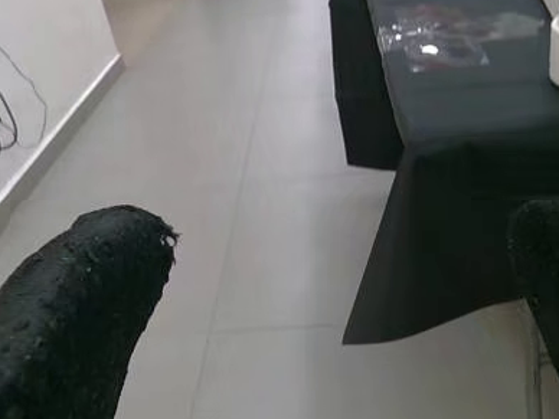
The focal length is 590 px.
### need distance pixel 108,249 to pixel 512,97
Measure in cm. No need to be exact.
Around 34 cm, point to point.

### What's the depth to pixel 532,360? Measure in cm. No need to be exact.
88 cm.

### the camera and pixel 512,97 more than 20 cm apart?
yes

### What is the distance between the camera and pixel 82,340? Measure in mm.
Maybe 73 mm.

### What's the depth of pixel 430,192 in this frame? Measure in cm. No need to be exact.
Estimated at 32 cm.

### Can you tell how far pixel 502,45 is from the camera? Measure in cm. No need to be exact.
Roughly 44 cm from the viewpoint.

